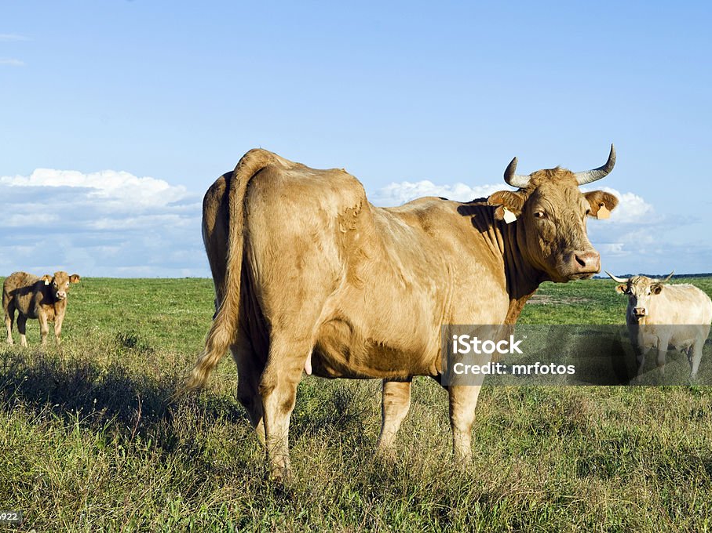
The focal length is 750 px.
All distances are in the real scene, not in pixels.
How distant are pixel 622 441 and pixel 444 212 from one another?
8.70ft

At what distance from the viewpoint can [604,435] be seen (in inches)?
275

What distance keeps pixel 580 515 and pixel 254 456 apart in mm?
1913

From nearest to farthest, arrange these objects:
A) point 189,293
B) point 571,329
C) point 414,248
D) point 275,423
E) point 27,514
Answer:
point 27,514
point 275,423
point 414,248
point 571,329
point 189,293

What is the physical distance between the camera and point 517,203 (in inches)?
254

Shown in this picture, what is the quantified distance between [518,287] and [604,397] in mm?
3968

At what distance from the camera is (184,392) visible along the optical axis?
4615mm

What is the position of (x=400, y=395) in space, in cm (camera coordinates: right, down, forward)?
(37, 107, 620)

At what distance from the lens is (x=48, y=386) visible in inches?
266

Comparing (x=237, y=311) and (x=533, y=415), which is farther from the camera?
(x=533, y=415)

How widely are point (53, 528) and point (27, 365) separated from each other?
14.4 ft

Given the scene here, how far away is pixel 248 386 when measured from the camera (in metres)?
4.99

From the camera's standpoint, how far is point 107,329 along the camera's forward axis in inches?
666

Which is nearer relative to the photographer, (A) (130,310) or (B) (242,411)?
(B) (242,411)

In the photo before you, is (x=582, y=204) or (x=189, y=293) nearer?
(x=582, y=204)

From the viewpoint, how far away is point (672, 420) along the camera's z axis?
25.5 ft

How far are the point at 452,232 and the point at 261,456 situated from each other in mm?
2592

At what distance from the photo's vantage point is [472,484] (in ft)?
14.3

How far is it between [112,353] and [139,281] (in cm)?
3086

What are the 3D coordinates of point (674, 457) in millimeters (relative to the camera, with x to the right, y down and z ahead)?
(2679, 1607, 6258)

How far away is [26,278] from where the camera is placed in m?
18.7

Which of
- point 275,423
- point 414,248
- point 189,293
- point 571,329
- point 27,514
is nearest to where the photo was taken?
point 27,514

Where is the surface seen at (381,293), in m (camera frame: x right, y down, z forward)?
(0.16, 0.18, 4.86)
